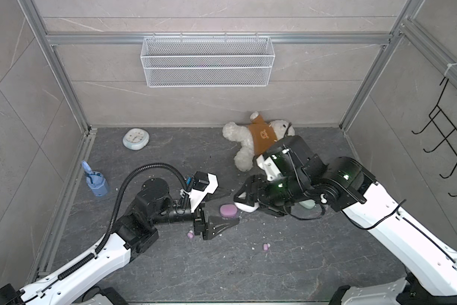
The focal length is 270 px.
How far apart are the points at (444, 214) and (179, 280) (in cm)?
79.1
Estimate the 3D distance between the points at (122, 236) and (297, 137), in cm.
39.0
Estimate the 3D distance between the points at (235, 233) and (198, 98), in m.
0.567
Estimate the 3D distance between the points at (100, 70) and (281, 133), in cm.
75.4
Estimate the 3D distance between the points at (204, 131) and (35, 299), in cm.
89.4
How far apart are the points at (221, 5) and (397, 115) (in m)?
0.721
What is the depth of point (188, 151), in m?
1.143
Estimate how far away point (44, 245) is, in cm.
93.7
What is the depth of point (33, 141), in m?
0.903
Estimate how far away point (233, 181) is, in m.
1.048
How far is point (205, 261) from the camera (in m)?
0.860
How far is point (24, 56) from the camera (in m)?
0.847
